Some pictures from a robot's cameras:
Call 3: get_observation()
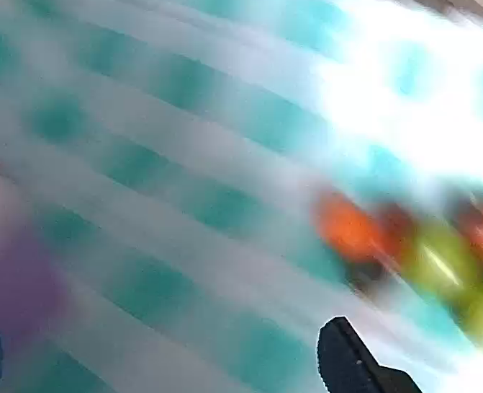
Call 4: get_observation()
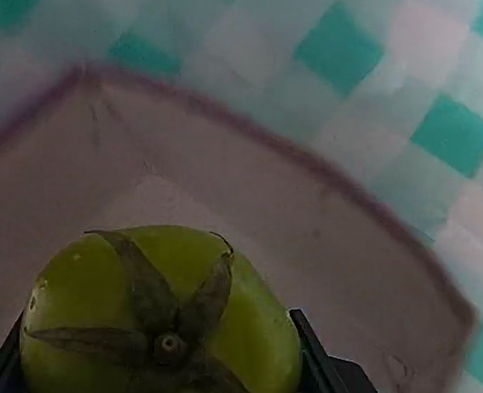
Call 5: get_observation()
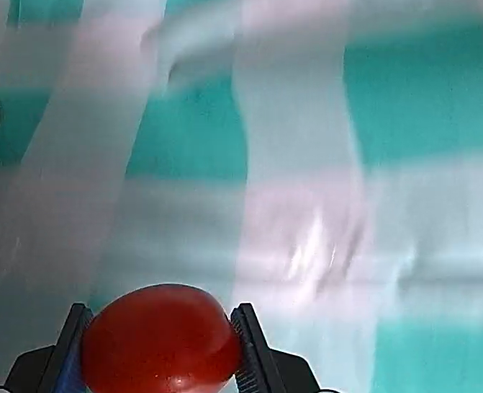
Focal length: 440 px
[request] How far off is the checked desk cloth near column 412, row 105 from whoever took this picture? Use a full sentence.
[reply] The distance from the camera to the checked desk cloth near column 412, row 105 comes out to 6.4 inches.
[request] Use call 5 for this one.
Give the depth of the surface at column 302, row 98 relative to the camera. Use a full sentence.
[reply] The distance from the camera to the surface at column 302, row 98 comes out to 7.7 inches.
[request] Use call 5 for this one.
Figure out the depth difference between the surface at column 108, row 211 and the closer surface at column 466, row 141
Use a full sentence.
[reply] Measured from the camera, the surface at column 108, row 211 sits behind the surface at column 466, row 141 by 1.8 inches.
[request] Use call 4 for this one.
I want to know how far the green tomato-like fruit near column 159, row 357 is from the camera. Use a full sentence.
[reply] The scene depth at the green tomato-like fruit near column 159, row 357 is 3.1 inches.
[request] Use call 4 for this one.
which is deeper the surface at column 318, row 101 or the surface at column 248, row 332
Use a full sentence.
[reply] Between the surface at column 248, row 332 and the surface at column 318, row 101, the one that lies farther from the camera is the surface at column 318, row 101.
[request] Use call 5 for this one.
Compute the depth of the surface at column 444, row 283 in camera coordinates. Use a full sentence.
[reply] The surface at column 444, row 283 is at a depth of 6.0 inches.
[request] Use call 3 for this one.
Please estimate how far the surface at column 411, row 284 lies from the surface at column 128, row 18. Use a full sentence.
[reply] The vector from the surface at column 411, row 284 to the surface at column 128, row 18 has a length of 17.3 inches.
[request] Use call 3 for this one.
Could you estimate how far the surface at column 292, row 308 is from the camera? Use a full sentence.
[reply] The distance from the camera to the surface at column 292, row 308 is 14.9 inches.
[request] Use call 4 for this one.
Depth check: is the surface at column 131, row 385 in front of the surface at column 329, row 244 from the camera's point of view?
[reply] yes
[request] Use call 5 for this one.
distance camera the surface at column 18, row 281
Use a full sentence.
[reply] Seen from the camera, the surface at column 18, row 281 lies at a depth of 6.8 inches.
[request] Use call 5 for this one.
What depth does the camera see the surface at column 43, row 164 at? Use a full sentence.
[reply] The surface at column 43, row 164 lies at roughly 8.1 inches from the camera.
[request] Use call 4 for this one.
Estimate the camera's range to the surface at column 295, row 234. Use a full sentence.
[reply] The surface at column 295, row 234 sits 9.2 inches from the camera.
